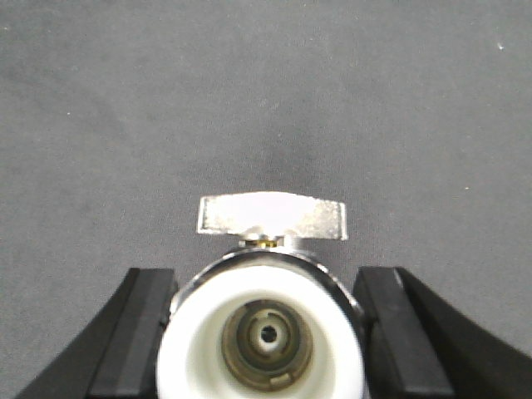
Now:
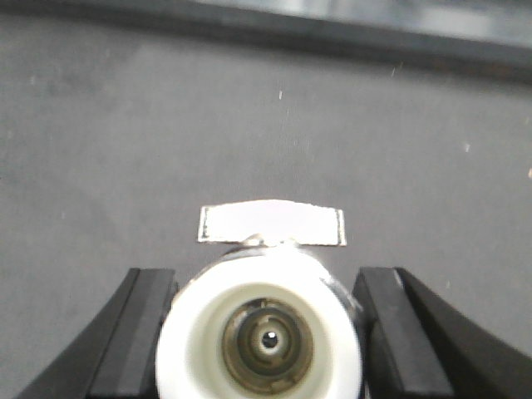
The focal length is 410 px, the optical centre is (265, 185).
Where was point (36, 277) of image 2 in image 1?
[47, 175]
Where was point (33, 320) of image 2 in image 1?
[47, 216]
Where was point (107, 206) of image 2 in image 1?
[114, 105]
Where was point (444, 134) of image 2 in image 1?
[476, 30]
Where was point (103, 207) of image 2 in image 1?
[109, 106]
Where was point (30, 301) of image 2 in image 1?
[42, 198]
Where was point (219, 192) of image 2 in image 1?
[229, 92]
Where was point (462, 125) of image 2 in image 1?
[497, 21]
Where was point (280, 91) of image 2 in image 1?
out of view
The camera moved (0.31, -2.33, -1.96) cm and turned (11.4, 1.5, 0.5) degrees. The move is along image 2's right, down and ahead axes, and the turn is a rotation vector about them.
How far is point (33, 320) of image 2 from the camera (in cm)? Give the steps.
Same point in image 1: (47, 216)
Lens distortion: small
With the camera's turn undone = (47, 216) rotated by (-11.4, -1.5, -0.5) degrees = (25, 304)
Shift in y = 304 − 320 = -16 px
Pixels from centre = 304 − 185 = 119 px
Depth = (focal length × move down − pixels from centre × move ahead) ÷ shift = (410 × (-2.33) − 119 × (-1.96)) ÷ (-16) = (-955.3 − (-233.24)) ÷ (-16) = -722.06 ÷ (-16) = 45.1 cm
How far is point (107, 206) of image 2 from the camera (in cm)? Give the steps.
Same point in image 1: (114, 105)
Lens distortion: small
With the camera's turn undone = (114, 105) rotated by (-11.4, -1.5, -0.5) degrees = (104, 189)
Shift in y = 189 − 206 = -17 px
Pixels from centre = 189 − 185 = 4 px
Depth = (focal length × move down − pixels from centre × move ahead) ÷ shift = (410 × (-2.33) − 4 × (-1.96)) ÷ (-17) = (-955.3 − (-7.84)) ÷ (-17) = -947.46 ÷ (-17) = 55.7 cm
